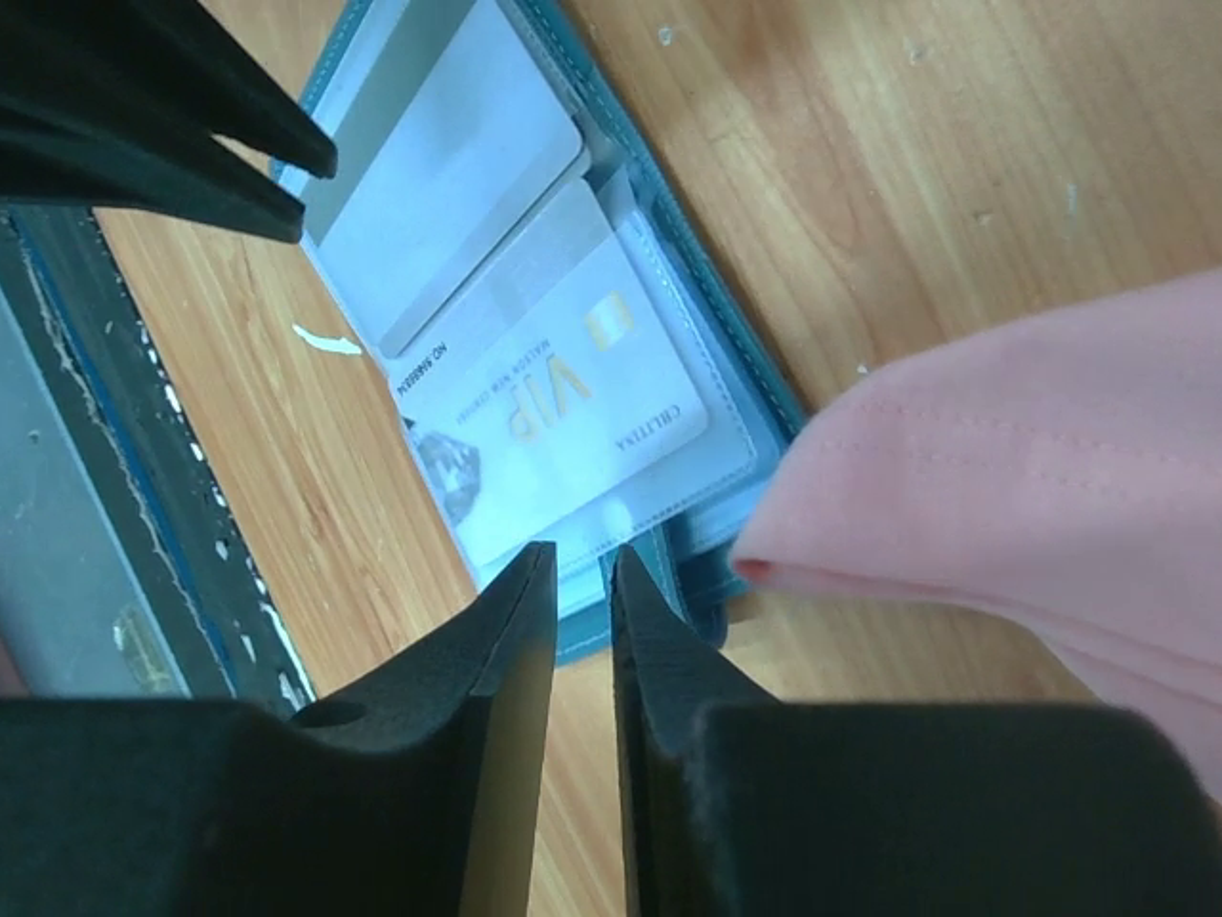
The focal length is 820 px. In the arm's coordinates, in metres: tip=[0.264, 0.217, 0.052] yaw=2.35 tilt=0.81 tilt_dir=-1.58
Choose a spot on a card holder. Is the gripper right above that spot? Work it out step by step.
Card holder: pixel (667, 501)
Where the gripper would land: (642, 525)
Gap right in the picture: about 0.006 m
Gap up in the picture: about 0.007 m
Picture right, in the arm's axes = (cos(yaw), sin(yaw)) = (cos(2.35), sin(2.35)) = (-0.703, 0.711)
Picture up, in the arm's axes = (-sin(yaw), cos(yaw)) = (-0.711, -0.703)
Move = gap right * picture right + gap up * picture up = 0.006 * (-0.703, 0.711) + 0.007 * (-0.711, -0.703) = (-0.009, -0.001) m
Target = tip + move = (0.264, 0.217) + (-0.009, -0.001) = (0.255, 0.216) m
Length of the move = sqrt((-0.009)^2 + (-0.001)^2) = 0.009 m
Lined up (within 0.02 m)? 0.009 < 0.02, so yes
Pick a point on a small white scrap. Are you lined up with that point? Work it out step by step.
Small white scrap: pixel (335, 348)
Where the gripper would land: (642, 525)
Gap right in the picture: about -0.121 m
Gap up in the picture: about 0.018 m
Picture right, in the arm's axes = (cos(yaw), sin(yaw)) = (cos(2.35), sin(2.35)) = (-0.703, 0.711)
Picture up, in the arm's axes = (-sin(yaw), cos(yaw)) = (-0.711, -0.703)
Move = gap right * picture right + gap up * picture up = -0.121 * (-0.703, 0.711) + 0.018 * (-0.711, -0.703) = (0.072, -0.099) m
Target = tip + move = (0.264, 0.217) + (0.072, -0.099) = (0.336, 0.118) m
Length of the move = sqrt(0.072^2 + (-0.099)^2) = 0.122 m
Lined up (within 0.02 m)? 0.122 >= 0.02, so no
